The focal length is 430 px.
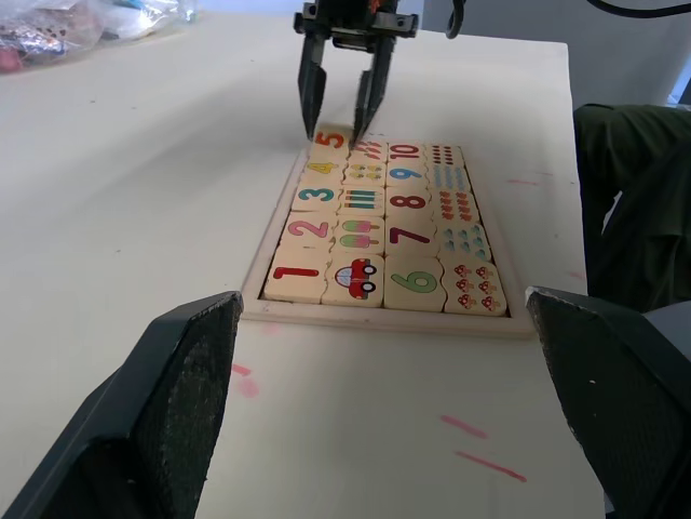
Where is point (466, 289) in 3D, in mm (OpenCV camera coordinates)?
(57, 16, 200)

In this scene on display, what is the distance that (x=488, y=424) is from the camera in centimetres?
15.0

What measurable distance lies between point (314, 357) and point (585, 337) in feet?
0.364

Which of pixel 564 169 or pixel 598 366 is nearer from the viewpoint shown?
pixel 598 366

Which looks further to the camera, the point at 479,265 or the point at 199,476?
the point at 479,265

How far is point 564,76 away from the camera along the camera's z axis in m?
0.517

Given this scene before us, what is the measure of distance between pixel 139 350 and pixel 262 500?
8.5 centimetres

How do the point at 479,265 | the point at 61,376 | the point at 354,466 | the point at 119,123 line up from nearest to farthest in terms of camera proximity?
1. the point at 354,466
2. the point at 61,376
3. the point at 479,265
4. the point at 119,123

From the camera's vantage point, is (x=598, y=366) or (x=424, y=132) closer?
(x=598, y=366)

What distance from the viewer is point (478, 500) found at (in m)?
0.129

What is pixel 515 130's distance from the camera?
37.6 centimetres

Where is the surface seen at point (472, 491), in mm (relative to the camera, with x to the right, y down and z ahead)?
(39, 73, 131)

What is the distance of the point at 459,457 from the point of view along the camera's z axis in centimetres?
14.0

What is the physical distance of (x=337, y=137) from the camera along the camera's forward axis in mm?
338

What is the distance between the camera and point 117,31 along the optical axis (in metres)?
0.589

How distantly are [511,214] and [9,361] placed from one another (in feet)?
0.862

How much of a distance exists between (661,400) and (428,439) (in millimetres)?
96

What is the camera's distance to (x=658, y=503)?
62mm

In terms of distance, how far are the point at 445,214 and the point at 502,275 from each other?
0.057m

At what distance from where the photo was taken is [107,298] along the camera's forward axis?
0.632 ft

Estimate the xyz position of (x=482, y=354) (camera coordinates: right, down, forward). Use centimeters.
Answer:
(5.6, 4.0, 17.4)

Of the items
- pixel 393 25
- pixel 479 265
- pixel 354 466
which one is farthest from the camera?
pixel 393 25
